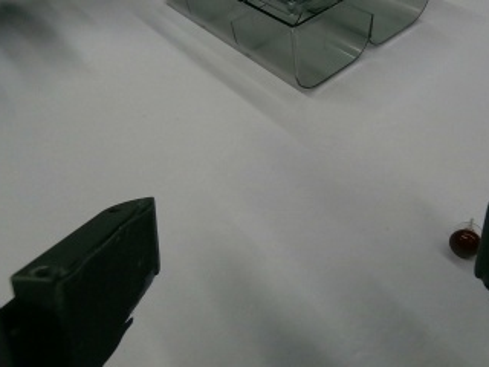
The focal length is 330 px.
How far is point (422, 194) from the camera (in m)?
0.149
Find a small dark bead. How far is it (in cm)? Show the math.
Location: (465, 239)
Edges: (464, 230), (464, 257)
Size in the image = 257 - 230 = 27 px
Real size ~ 1.1 cm
Distance = focal length * real size / size in the image = 330 * 1.1 / 27 = 13.4 cm
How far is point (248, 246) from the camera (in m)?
0.143
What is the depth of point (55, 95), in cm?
22.3
